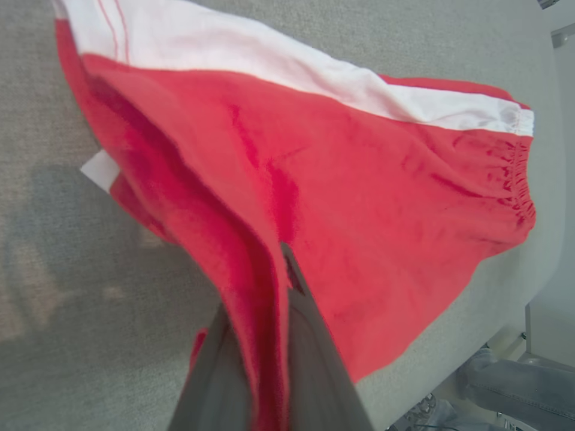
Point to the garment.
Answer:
(369, 198)

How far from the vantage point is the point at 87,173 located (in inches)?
4.39

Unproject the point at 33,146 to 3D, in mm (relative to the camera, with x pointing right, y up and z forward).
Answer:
(-93, 25, 101)

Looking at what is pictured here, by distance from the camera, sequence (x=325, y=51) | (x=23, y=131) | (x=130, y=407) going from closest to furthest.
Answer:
(x=23, y=131) → (x=130, y=407) → (x=325, y=51)

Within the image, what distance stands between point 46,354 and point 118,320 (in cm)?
2.7

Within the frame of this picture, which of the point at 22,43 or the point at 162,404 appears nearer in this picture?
the point at 22,43

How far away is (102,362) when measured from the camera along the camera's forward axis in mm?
113

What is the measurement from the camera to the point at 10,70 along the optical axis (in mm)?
98

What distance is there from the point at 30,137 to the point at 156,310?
8.3 centimetres

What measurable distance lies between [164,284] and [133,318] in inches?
0.73

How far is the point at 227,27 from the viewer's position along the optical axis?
14.7 centimetres

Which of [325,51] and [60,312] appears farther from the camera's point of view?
[325,51]

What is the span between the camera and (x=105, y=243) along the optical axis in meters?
0.115

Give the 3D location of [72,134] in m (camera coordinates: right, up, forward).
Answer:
(-0.083, 0.031, 0.109)

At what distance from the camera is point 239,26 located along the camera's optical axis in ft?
0.495

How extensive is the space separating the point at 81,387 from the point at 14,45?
0.435 feet

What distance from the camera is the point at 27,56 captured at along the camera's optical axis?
0.102 meters

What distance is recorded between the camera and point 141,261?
0.404 ft
